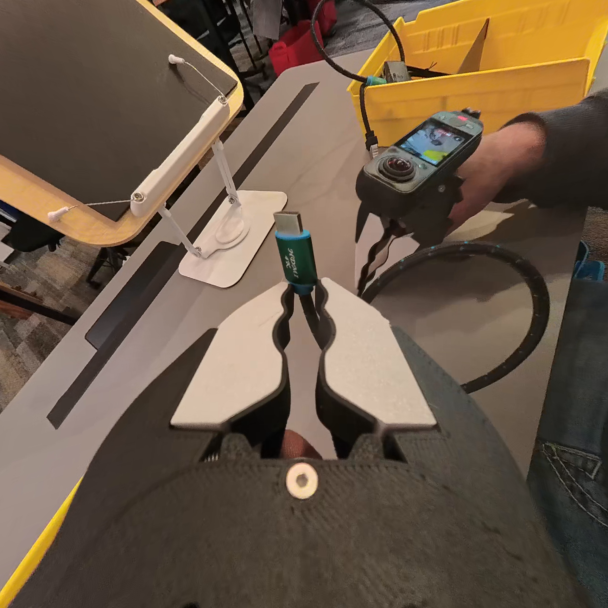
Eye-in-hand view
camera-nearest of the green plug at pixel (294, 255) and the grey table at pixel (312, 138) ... green plug
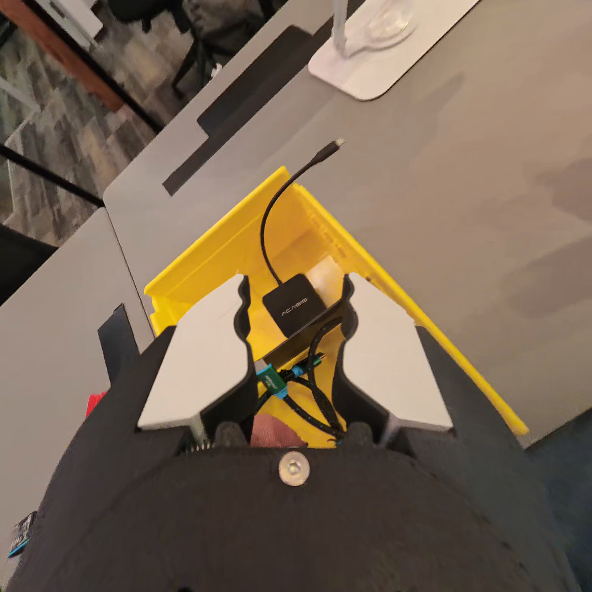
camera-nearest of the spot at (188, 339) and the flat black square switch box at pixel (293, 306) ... spot at (188, 339)
